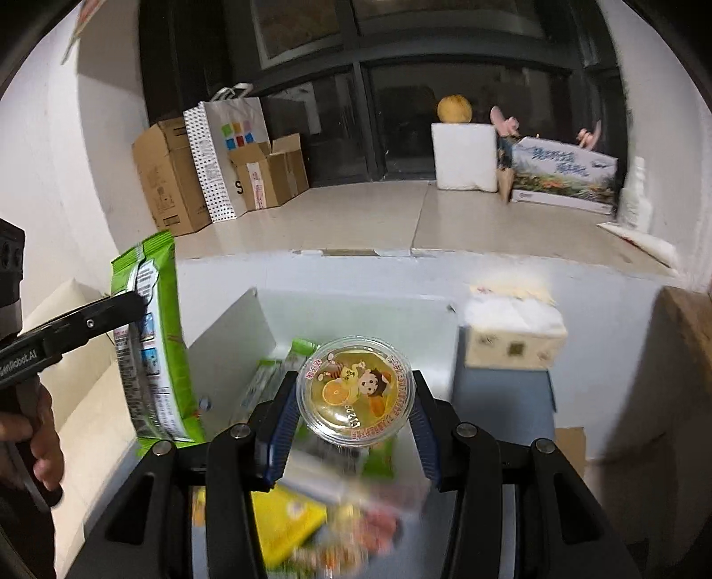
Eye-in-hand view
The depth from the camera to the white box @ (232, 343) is 0.353 metres.
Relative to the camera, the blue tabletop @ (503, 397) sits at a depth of 0.295 metres.
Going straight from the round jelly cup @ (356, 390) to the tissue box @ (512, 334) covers 0.266 metres.
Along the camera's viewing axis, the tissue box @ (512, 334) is 0.290 metres out.
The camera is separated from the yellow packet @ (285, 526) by 0.195 metres.
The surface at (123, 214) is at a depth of 0.648 metres.
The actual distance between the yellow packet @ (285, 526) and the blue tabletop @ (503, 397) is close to 0.291 metres.
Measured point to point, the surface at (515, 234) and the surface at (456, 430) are 0.422 metres apart.
